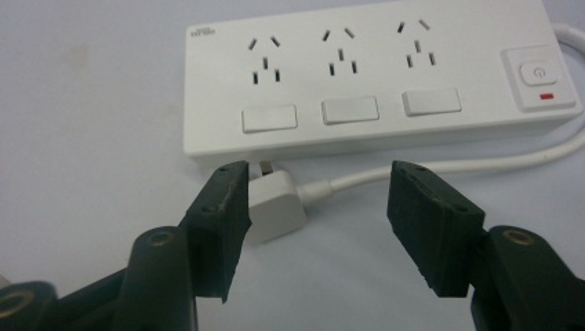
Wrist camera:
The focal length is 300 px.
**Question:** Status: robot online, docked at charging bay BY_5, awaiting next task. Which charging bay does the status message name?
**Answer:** BY_5

**Question:** Checking: how far is the white power strip @ (x=373, y=76) from my camera right now, in m? Answer in JSON.
**Answer:** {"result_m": 0.167}

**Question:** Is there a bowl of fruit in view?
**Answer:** No, there is no bowl of fruit in view.

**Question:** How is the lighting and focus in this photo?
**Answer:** Dim and slightly soft

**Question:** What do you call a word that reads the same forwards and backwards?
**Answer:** It is called a palindrome.

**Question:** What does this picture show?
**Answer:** Two dark gripper fingers reach toward items on a pale surface, including a white power strip and a white plug on a cord.

**Question:** Give me the direct distance from the spot at (x=266, y=65) to the white power strip @ (x=373, y=76). In m, please. Answer in JSON.
**Answer:** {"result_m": 0.061}

